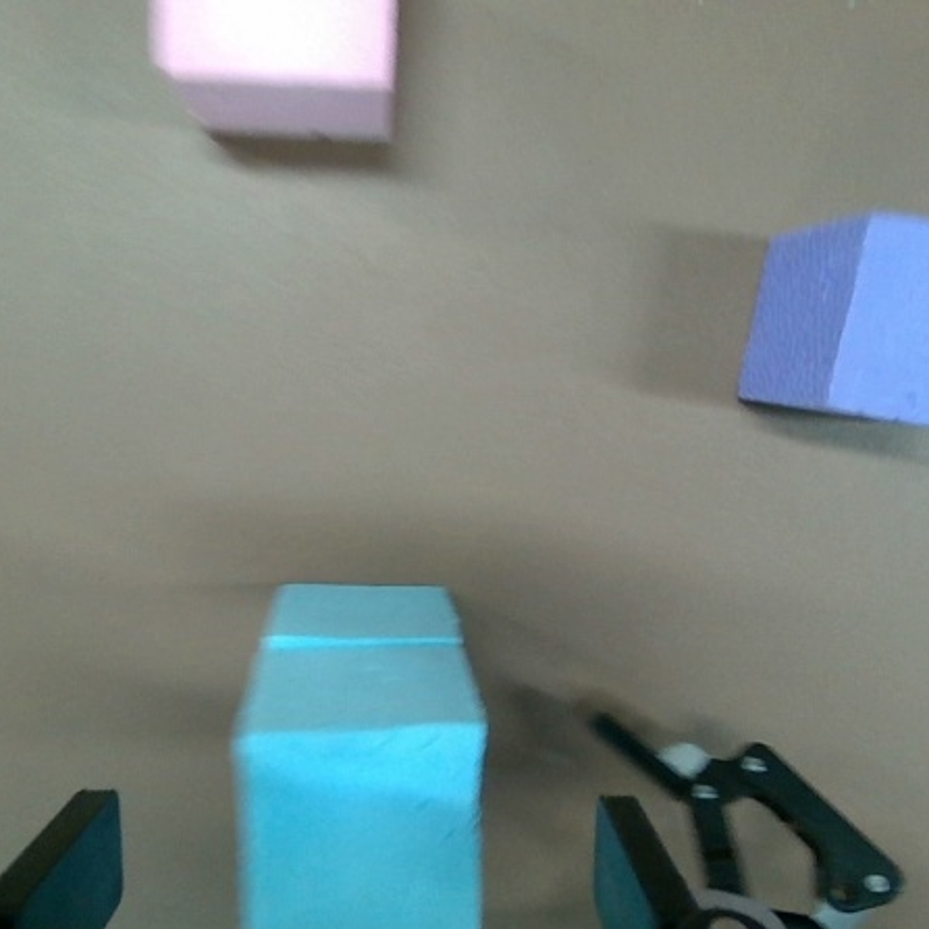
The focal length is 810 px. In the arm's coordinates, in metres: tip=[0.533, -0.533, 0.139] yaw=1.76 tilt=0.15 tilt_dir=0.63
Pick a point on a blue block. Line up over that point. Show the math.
Blue block: pixel (892, 316)
Where the gripper would land: (360, 749)
Offset right in the image ~ 0.164 m
Offset up in the image ~ 0.096 m
Image right, in the arm's axes = (cos(yaw), sin(yaw)) = (cos(1.76), sin(1.76)) = (-0.188, 0.982)
Image up, in the arm's axes = (-sin(yaw), cos(yaw)) = (-0.982, -0.188)
Move = offset right * image right + offset up * image up = 0.164 * (-0.188, 0.982) + 0.096 * (-0.982, -0.188) = (-0.125, 0.143) m
New position = tip + move = (0.533, -0.533) + (-0.125, 0.143) = (0.408, -0.390) m
Distance to move = sqrt((-0.125)**2 + 0.143**2) = 0.190 m
Lined up before moving (within 0.02 m)? 0.190 >= 0.02, so no
